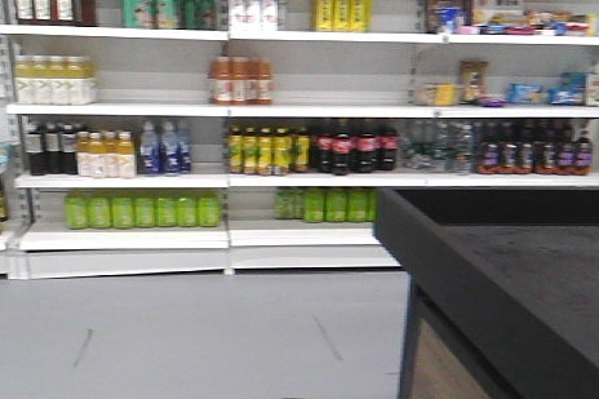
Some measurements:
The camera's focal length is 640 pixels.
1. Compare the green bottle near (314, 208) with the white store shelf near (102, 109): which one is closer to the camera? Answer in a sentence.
Weighing the green bottle near (314, 208) against the white store shelf near (102, 109) for camera distance, the nearer is the white store shelf.
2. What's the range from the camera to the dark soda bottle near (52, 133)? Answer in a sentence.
The distance from the camera to the dark soda bottle near (52, 133) comes out to 2683mm.
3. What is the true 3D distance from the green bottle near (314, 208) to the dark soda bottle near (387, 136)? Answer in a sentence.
The distance of the green bottle near (314, 208) from the dark soda bottle near (387, 136) is about 464mm.
